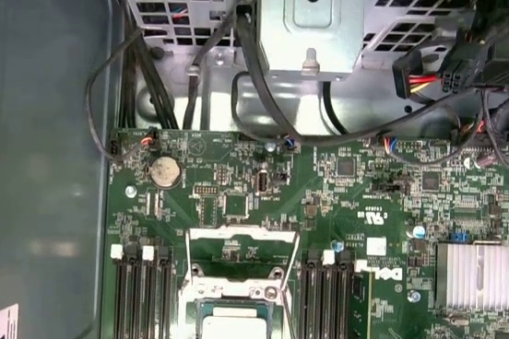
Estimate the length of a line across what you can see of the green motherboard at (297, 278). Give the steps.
True size ≈ 26.2 cm
Edges: (104, 273), (499, 284)
Size in pixels = √((499 − 104)² + (284 − 273)²) = 395 px
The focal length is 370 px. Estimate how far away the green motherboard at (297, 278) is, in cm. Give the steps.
Depth = focal length × true size ÷ size in pixels = 370 × 26.2 ÷ 395 = 24.5 cm
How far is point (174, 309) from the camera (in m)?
0.247
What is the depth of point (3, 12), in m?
0.131
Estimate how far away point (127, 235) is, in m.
0.251
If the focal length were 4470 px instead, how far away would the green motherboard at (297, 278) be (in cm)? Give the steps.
Depth = focal length × true size ÷ size in pixels = 4470 × 26.2 ÷ 395 = 296.5 cm
